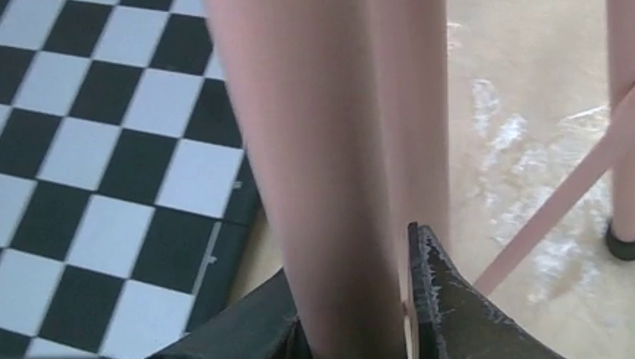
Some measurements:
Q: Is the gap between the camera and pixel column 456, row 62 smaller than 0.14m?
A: nope
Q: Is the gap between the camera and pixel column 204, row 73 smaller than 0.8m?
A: yep
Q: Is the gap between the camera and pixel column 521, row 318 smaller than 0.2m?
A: nope
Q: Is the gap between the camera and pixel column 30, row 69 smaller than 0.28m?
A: nope
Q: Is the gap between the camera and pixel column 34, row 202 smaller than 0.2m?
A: nope
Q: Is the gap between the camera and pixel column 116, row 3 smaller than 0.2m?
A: nope
